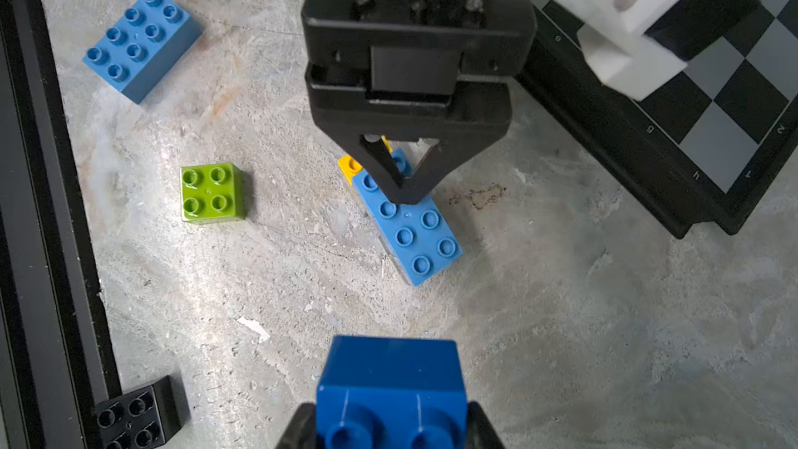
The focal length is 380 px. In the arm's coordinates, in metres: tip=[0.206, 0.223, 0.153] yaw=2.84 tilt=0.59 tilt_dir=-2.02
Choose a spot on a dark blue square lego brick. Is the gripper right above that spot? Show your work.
Dark blue square lego brick: pixel (392, 399)
Where the gripper would land: (385, 422)
Gap right in the picture ≈ -0.002 m
Gap up in the picture ≈ 0.012 m
Picture right, in the arm's axes = (cos(yaw), sin(yaw)) = (cos(2.84), sin(2.84)) = (-0.955, 0.297)
Picture up, in the arm's axes = (-sin(yaw), cos(yaw)) = (-0.297, -0.955)
Move = gap right · picture right + gap up · picture up = -0.002 · (-0.955, 0.297) + 0.012 · (-0.297, -0.955) = (-0.002, -0.012) m
New position = tip + move = (0.206, 0.223) + (-0.002, -0.012) = (0.204, 0.211) m
Distance to move = √((-0.002)² + (-0.012)²) = 0.012 m
Lined up (within 0.02 m)? 0.012 < 0.02, so yes
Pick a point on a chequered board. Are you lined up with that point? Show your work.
Chequered board: pixel (740, 108)
Where the gripper would land: (385, 422)
Gap right in the picture ≈ 0.243 m
Gap up in the picture ≈ 0.130 m
Picture right, in the arm's axes = (cos(yaw), sin(yaw)) = (cos(2.84), sin(2.84)) = (-0.955, 0.297)
Picture up, in the arm's axes = (-sin(yaw), cos(yaw)) = (-0.297, -0.955)
Move = gap right · picture right + gap up · picture up = 0.243 · (-0.955, 0.297) + 0.130 · (-0.297, -0.955) = (-0.271, -0.052) m
New position = tip + move = (0.206, 0.223) + (-0.271, -0.052) = (-0.065, 0.171) m
Distance to move = √((-0.271)² + (-0.052)²) = 0.276 m
Lined up (within 0.02 m)? 0.276 ≥ 0.02, so no
